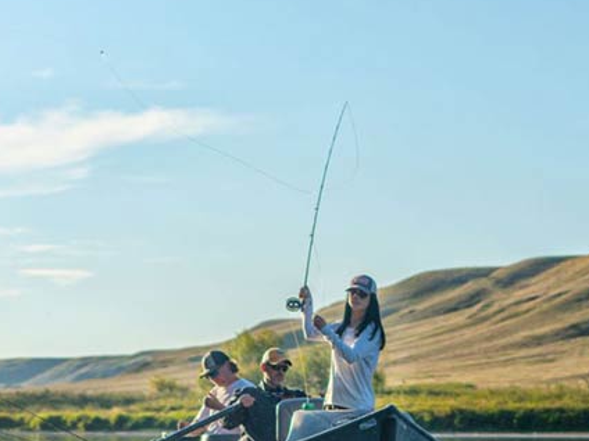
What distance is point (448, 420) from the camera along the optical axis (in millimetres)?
75494

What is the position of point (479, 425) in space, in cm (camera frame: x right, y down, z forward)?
(871, 964, 7582)

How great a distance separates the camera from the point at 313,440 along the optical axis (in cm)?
1641

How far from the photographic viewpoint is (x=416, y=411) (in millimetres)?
77788

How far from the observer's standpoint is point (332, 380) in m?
17.1

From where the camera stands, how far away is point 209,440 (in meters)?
19.0

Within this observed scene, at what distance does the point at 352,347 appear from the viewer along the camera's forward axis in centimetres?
1632

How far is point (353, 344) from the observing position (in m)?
16.3

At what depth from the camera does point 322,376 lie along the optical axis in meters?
78.6

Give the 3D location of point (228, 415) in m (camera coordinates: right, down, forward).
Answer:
(-0.74, 2.19, 18.12)

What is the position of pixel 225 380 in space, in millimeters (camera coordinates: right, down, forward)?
(-790, 1851, 18677)

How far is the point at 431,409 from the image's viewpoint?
259ft

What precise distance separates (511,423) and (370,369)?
60316 millimetres
